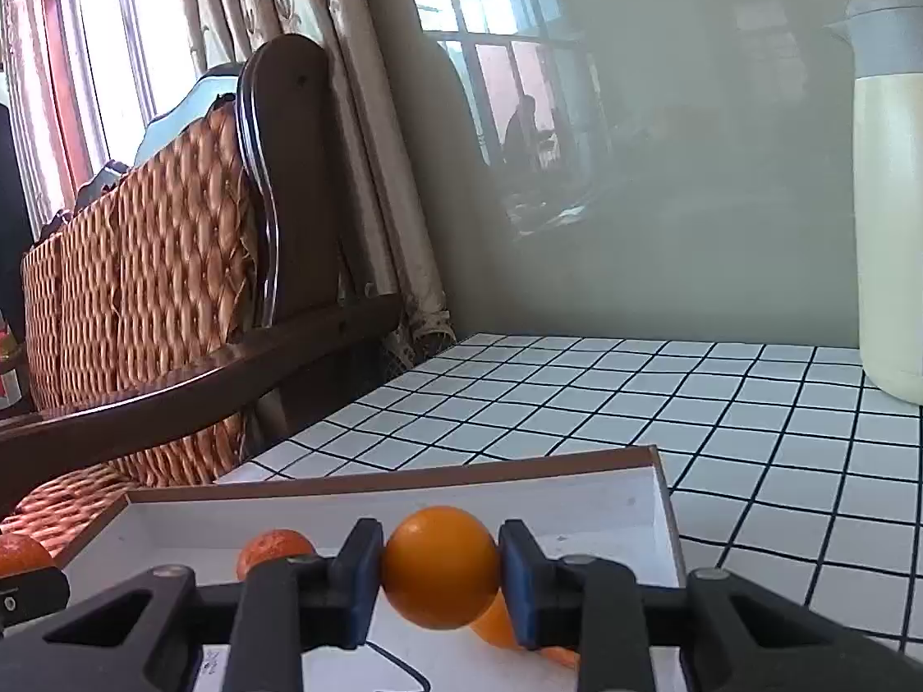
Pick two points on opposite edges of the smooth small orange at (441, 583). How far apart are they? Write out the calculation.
Physical span ~ 2.7 cm
Edge pixels: (441, 506), (441, 630)
Span in the image = 630 - 506 = 124 px
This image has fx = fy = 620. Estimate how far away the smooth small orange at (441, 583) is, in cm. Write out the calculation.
Depth = focal length * physical span / span in the image = 620 * 2.7 / 124 = 13.5 cm
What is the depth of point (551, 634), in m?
0.092
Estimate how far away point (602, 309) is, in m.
0.620
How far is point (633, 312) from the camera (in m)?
0.596
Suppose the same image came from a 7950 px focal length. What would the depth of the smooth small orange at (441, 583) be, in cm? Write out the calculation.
Depth = focal length * physical span / span in the image = 7950 * 2.7 / 124 = 173.1 cm
